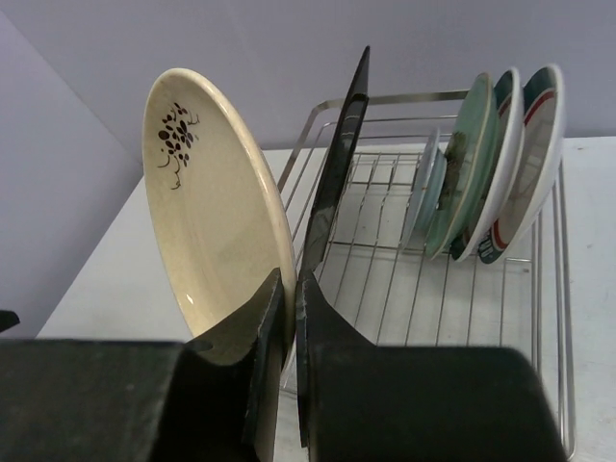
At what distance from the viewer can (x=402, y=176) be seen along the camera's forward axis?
0.567 m

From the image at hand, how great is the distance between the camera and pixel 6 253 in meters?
0.617

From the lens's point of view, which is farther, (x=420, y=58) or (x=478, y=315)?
(x=420, y=58)

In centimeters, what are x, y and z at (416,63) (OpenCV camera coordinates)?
(14.5, -23.4, 50.4)

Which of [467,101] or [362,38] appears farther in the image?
[362,38]

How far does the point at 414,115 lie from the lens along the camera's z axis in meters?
0.564

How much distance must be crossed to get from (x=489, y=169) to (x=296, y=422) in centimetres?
31.3

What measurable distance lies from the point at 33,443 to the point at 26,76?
80.9 cm

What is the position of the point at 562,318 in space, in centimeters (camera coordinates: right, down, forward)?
(26.3, 8.4, 38.6)

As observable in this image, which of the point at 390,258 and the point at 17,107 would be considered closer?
the point at 390,258

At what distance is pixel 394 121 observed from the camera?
22.67 inches

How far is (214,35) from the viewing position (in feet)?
1.806

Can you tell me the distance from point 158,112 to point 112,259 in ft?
1.843

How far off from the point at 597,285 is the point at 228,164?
0.416 meters

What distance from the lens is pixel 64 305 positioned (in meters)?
0.639

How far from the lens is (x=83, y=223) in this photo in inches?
28.99

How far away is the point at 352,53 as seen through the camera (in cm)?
51.8

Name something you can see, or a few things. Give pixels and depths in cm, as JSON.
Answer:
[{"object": "cream plate", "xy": [206, 201], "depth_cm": 20.7}]
